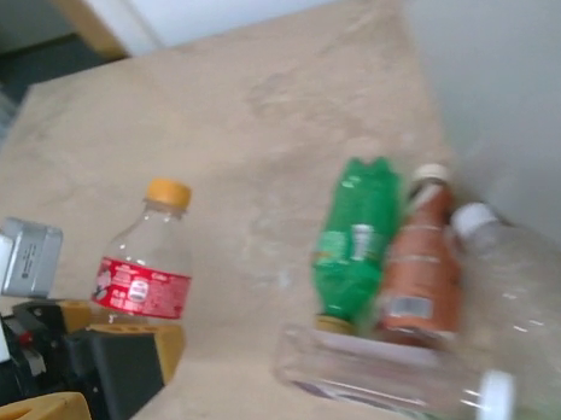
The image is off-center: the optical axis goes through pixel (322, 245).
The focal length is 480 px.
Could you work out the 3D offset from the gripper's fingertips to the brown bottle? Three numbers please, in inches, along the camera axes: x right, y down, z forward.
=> (2.6, -0.1, 8.9)
